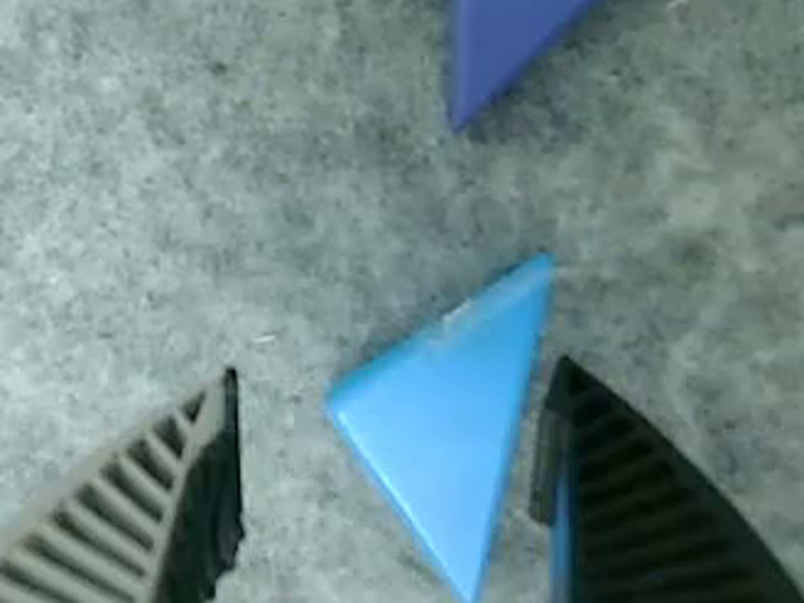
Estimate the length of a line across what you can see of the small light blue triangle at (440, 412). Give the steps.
Real size ≈ 2.4 cm
Endpoints: (335, 387), (518, 432)
Size in the image = sqrt((518 - 335)^2 + (432 - 387)^2) = 188 px
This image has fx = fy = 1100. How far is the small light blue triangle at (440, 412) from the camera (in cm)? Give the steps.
Depth = focal length * real size / size in the image = 1100 * 2.4 / 188 = 14.0 cm
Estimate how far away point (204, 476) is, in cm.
10.9
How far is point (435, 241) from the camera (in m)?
0.145
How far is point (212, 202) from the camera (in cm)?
14.4
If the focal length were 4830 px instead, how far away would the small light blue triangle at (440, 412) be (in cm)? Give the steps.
Depth = focal length * real size / size in the image = 4830 * 2.4 / 188 = 61.7 cm
